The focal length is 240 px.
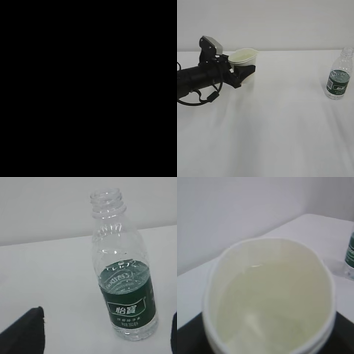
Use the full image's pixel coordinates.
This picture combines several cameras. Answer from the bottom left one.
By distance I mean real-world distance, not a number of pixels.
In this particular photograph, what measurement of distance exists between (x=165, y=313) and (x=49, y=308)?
173 mm

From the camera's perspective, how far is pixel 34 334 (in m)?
0.11

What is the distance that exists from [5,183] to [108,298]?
383 millimetres

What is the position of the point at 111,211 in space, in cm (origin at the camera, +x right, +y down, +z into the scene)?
(2.1, -4.9, 21.9)

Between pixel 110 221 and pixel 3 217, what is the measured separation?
0.41m

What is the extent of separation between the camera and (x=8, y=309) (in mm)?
402

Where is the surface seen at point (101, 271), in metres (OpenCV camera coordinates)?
(0.013, 0.006, 0.249)

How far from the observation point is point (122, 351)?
28.0 cm

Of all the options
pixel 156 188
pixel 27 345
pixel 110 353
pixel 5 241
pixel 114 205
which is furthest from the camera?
pixel 5 241

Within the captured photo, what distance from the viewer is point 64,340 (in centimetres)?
31.6

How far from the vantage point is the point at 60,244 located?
21.66 inches

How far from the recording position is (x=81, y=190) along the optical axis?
1.650ft

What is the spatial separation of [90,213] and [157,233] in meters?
0.15

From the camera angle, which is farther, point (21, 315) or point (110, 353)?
point (21, 315)

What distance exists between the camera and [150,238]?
480mm

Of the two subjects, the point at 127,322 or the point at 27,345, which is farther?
the point at 127,322

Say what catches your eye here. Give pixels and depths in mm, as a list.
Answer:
- bottle (124, 284): 243 mm

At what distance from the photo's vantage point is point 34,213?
1.818 ft
